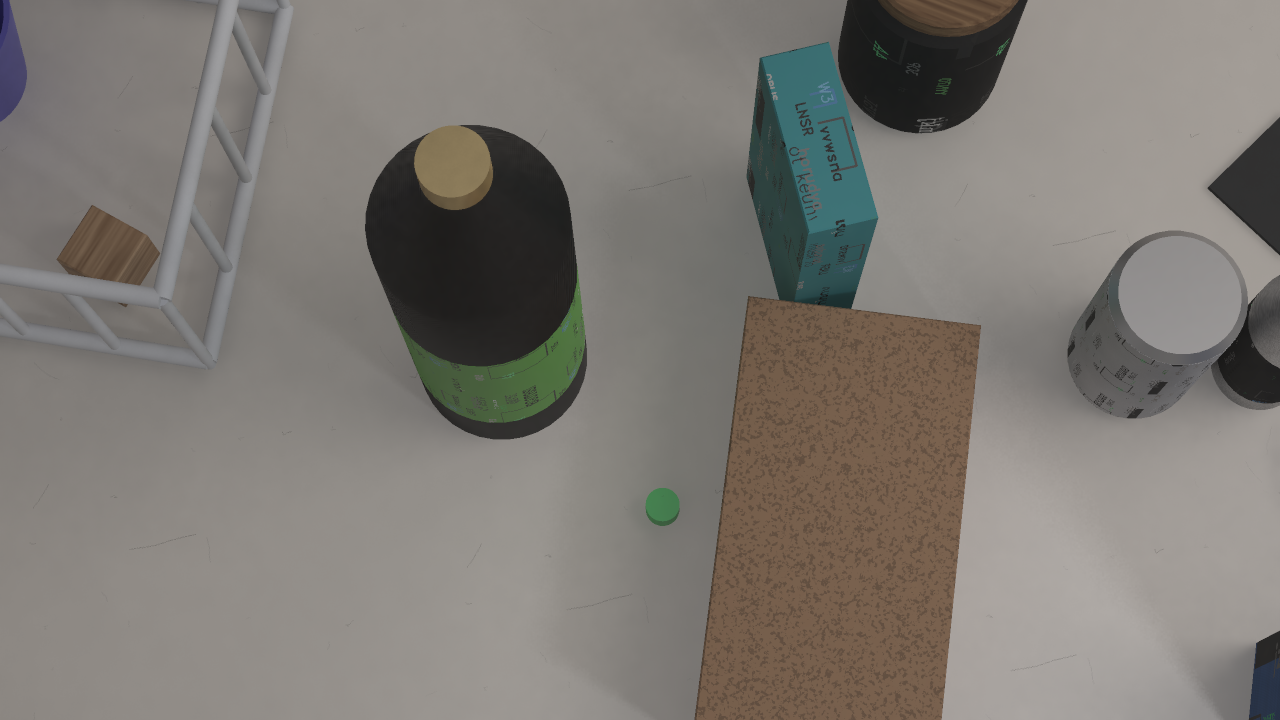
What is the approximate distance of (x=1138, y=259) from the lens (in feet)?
3.613

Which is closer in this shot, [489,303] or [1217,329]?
[489,303]

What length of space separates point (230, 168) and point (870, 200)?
1.231ft

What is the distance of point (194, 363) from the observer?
47.57 inches

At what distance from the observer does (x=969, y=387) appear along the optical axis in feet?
3.763

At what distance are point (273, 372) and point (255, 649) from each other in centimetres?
14.5

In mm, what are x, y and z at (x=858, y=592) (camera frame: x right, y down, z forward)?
(105, 112, 1122)

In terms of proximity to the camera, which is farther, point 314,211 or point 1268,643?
point 314,211

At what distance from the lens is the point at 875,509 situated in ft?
3.715

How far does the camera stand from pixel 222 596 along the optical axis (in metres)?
1.188

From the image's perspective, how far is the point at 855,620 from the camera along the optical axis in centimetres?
111.9

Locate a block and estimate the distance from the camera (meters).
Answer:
[108, 250], 1.198 meters

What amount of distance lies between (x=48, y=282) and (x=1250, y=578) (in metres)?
0.615

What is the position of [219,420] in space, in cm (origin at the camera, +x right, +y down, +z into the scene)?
(-21.9, 3.1, 121.1)

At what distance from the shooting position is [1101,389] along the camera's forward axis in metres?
1.176

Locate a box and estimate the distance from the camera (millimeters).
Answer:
(809,179), 1060 millimeters

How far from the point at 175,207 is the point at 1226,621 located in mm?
562

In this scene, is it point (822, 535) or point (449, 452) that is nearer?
point (822, 535)

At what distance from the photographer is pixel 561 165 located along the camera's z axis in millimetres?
1244
